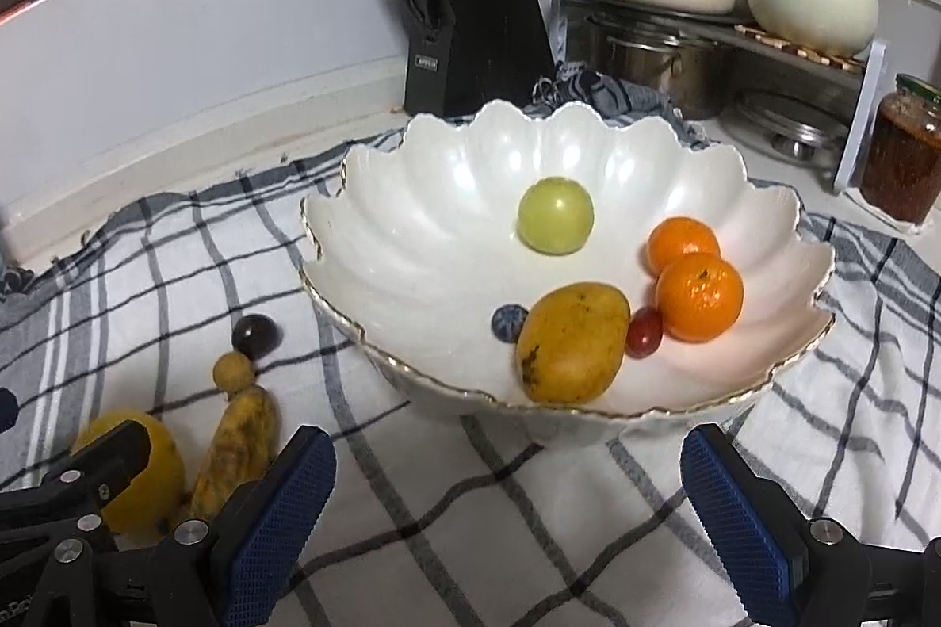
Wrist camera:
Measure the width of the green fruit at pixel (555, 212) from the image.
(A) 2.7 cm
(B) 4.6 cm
B
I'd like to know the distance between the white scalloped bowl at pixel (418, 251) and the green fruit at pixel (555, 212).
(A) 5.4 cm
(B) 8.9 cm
B
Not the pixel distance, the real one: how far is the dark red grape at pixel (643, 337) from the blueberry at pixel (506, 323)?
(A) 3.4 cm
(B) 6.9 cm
B
